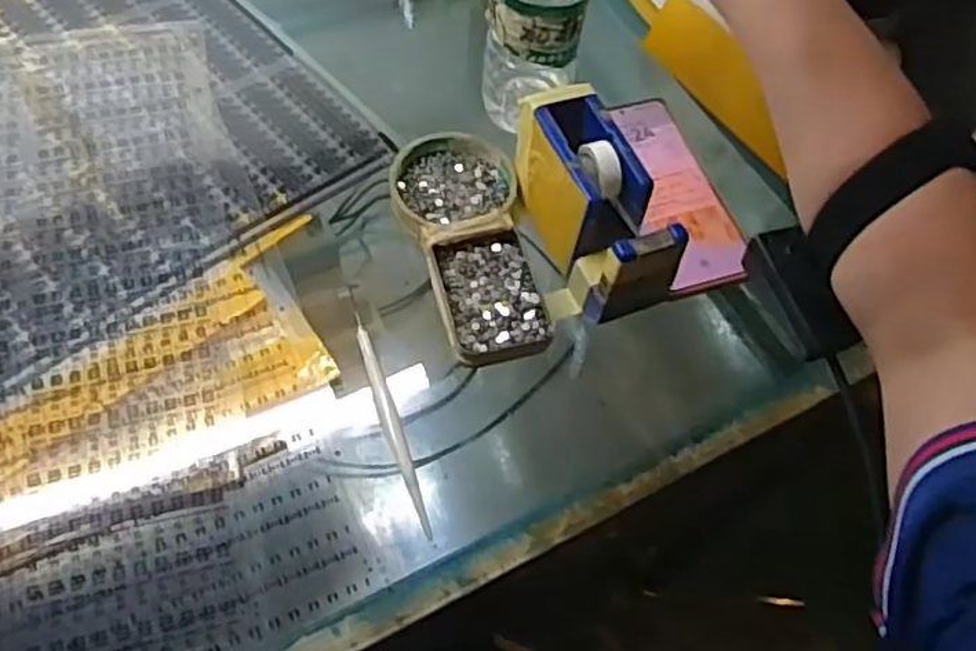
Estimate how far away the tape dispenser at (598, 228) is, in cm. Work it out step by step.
Edge pixels: (565, 86), (625, 316)
True size across the view ≈ 14.6 cm
Size in the image = √((625 − 565)² + (316 − 86)²) = 238 px
Focal length ≈ 800 px
Depth = focal length × true size ÷ size in the image = 800 × 14.6 ÷ 238 = 49.1 cm
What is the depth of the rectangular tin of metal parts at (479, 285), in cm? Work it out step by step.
Edge pixels: (470, 228), (511, 360)
True size across the view ≈ 8.6 cm
Size in the image = √((511 − 470)² + (360 − 228)²) = 138 px
Depth = focal length × true size ÷ size in the image = 800 × 8.6 ÷ 138 = 49.9 cm
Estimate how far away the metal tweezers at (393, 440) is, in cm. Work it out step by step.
Edge pixels: (356, 317), (430, 540)
True size across the view ≈ 13.4 cm
Size in the image = √((430 − 356)² + (540 − 317)²) = 235 px
Depth = focal length × true size ÷ size in the image = 800 × 13.4 ÷ 235 = 45.6 cm
